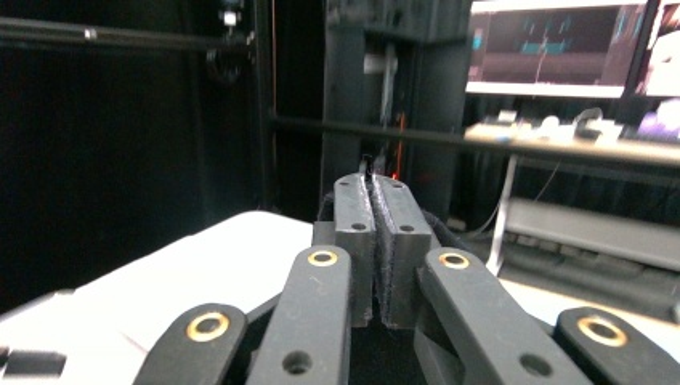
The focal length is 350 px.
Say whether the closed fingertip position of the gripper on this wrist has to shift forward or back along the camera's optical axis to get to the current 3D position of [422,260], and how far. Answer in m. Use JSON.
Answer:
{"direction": "back", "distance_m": 0.036}

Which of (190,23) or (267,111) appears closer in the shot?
(190,23)

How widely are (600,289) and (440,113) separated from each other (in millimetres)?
1101

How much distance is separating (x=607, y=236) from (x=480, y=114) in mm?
762

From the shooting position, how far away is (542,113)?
59.21 inches

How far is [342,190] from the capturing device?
9.9 cm

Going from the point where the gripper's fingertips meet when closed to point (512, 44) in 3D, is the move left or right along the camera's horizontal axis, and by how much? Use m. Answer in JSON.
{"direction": "right", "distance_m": 0.702}

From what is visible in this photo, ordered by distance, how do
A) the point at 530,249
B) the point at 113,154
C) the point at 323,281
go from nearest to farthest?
the point at 323,281
the point at 113,154
the point at 530,249

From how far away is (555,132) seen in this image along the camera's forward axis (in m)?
1.215

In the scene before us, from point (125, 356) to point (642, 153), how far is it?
124.7 centimetres

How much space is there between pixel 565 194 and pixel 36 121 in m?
2.116

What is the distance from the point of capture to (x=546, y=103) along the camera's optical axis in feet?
4.877

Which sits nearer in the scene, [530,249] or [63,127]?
[63,127]

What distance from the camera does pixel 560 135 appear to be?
1203 millimetres

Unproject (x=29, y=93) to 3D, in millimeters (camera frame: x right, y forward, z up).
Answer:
(-906, 1013, 289)

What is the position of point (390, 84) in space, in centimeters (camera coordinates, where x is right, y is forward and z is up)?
(30.5, 207.2, 64.4)

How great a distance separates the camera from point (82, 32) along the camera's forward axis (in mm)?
1048

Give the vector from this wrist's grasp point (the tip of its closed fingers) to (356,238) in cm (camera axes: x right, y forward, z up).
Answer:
(-0.5, -3.4, -0.4)

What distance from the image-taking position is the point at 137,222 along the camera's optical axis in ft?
4.408

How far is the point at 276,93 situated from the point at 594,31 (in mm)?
1281

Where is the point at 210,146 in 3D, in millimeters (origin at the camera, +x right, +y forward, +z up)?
(-562, 1523, 200)

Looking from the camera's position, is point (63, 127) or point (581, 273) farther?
point (581, 273)

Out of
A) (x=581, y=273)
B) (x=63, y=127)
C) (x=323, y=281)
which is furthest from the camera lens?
(x=581, y=273)

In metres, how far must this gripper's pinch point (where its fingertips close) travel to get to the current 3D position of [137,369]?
0.395

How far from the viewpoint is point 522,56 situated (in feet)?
4.655

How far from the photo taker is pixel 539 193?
1.715 metres

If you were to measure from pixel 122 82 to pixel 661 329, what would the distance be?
1499 mm
